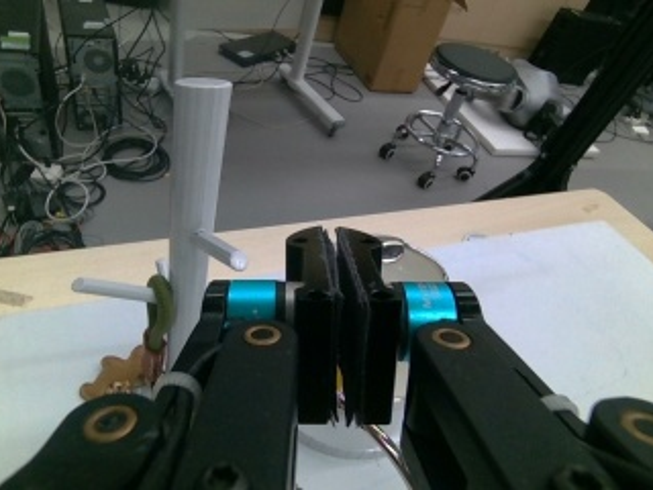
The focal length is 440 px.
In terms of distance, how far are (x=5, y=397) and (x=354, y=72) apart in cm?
241.8

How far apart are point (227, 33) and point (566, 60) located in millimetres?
2243

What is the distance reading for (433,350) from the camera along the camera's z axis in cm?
7.0

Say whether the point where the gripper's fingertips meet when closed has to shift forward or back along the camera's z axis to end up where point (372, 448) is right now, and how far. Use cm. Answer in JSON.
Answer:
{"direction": "forward", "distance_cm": 22.3}

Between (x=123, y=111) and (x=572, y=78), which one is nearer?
(x=123, y=111)

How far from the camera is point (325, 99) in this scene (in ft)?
7.04

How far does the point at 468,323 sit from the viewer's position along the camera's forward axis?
8.3cm

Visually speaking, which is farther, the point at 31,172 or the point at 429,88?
the point at 429,88

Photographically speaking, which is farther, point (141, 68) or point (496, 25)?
point (496, 25)

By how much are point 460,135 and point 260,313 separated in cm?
222.4

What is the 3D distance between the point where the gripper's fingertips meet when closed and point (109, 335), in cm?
30.2

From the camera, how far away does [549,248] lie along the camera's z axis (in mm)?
602

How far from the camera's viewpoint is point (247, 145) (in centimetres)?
171.0

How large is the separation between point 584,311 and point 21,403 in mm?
565

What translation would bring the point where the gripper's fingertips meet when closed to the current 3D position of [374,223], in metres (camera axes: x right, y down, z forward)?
(0.059, -0.034, 0.454)

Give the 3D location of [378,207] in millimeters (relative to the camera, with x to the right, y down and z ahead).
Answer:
(188, -140, 1671)

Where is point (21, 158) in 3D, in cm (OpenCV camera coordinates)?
(-92.8, -26.4, 126.4)

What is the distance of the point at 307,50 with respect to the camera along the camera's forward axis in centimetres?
193.5

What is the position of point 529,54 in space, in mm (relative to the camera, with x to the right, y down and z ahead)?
(1411, -1337, 3216)

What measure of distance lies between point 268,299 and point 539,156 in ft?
5.28

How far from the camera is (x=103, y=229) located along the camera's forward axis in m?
1.23

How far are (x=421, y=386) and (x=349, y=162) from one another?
1.79 metres

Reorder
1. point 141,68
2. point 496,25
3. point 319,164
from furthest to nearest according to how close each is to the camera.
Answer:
point 496,25
point 141,68
point 319,164

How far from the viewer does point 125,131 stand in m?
1.55

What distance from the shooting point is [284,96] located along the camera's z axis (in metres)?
2.05

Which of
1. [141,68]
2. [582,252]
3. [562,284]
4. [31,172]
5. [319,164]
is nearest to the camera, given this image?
[562,284]

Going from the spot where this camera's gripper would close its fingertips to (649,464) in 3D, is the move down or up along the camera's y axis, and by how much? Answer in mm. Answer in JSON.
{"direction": "down", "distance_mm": 17}
